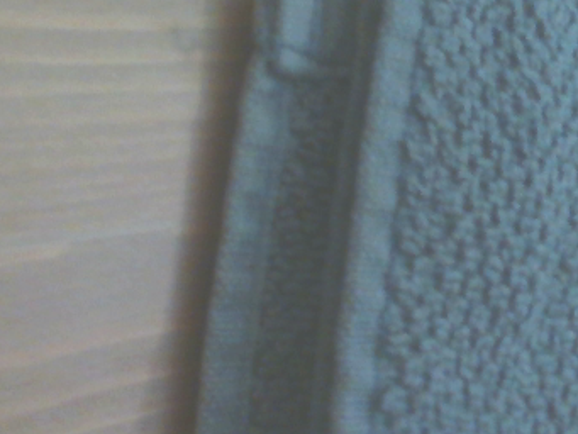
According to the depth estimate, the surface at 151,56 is 0.15 meters from the camera.
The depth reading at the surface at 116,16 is 0.15 meters.
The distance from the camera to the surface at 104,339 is 0.14 meters.
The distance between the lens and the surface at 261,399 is 0.15 meters.
